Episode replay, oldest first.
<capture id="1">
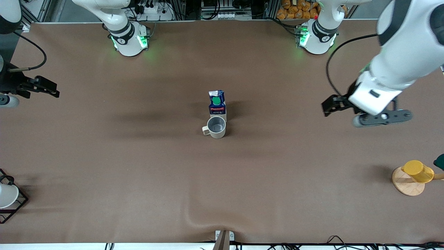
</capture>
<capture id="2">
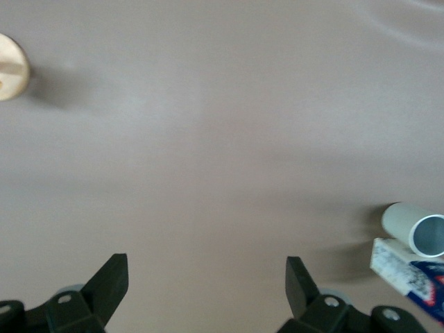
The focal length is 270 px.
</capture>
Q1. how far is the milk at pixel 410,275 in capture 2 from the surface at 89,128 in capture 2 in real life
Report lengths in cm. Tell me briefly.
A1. That's roughly 67.9 cm.

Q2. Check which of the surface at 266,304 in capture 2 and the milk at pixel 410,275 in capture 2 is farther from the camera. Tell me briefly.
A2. The surface at 266,304 in capture 2 is further.

